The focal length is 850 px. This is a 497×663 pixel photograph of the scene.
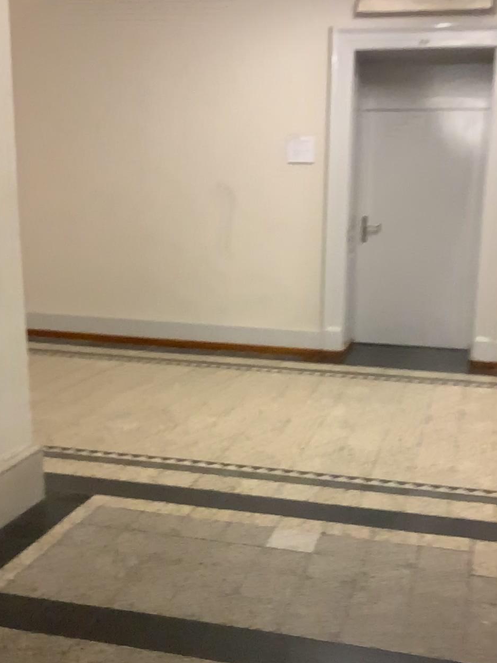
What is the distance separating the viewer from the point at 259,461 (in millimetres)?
4336

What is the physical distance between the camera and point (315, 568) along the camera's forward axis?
124 inches

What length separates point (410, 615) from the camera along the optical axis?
279 centimetres

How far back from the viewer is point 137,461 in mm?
4301

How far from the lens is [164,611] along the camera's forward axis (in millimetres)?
2830

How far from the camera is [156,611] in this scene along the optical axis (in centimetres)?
283

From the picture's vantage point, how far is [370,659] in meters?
2.54

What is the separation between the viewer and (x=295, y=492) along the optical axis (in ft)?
12.8
